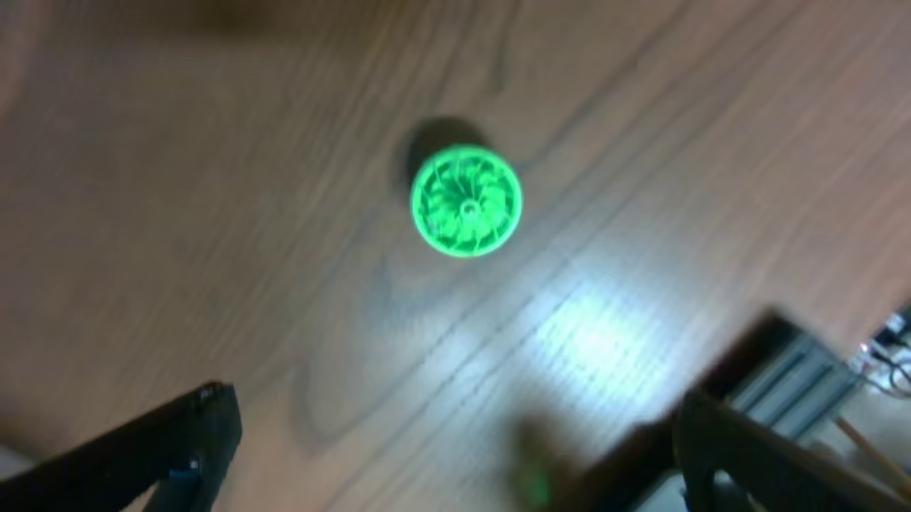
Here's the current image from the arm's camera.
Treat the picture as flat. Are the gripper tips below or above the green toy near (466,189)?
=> below
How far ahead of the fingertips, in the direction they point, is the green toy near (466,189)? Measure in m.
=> 0.134 metres
